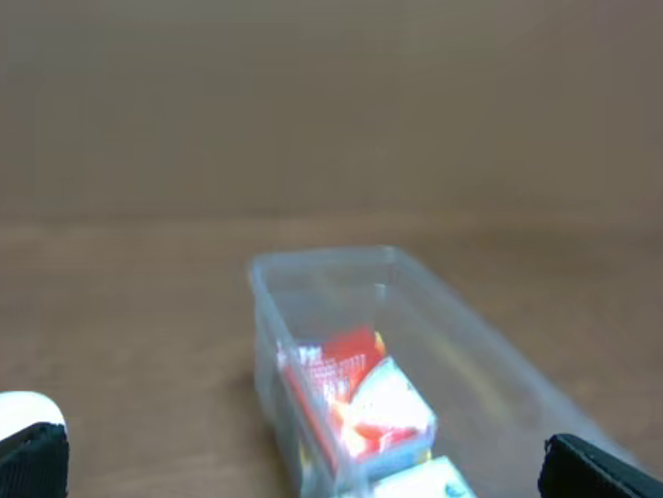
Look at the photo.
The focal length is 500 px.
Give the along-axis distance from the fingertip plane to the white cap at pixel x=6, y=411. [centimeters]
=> 6.0 centimeters
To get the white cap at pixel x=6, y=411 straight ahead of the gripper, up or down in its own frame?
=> down
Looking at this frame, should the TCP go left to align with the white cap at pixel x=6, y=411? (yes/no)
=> yes
